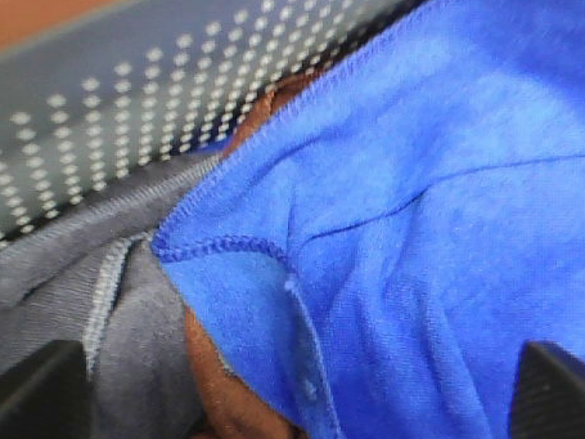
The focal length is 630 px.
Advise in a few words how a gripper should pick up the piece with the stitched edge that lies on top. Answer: Pinch a raised fold, then lift slowly.
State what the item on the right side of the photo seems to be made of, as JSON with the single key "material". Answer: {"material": "soft fabric"}
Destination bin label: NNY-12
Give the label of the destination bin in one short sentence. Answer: The destination bin label is NNY-12.
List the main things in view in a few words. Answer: Blue cloth, grey cloth, brown cloth, dotted grey container side, dark gripper tips.
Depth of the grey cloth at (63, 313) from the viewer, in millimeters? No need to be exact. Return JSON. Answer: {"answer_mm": 226}
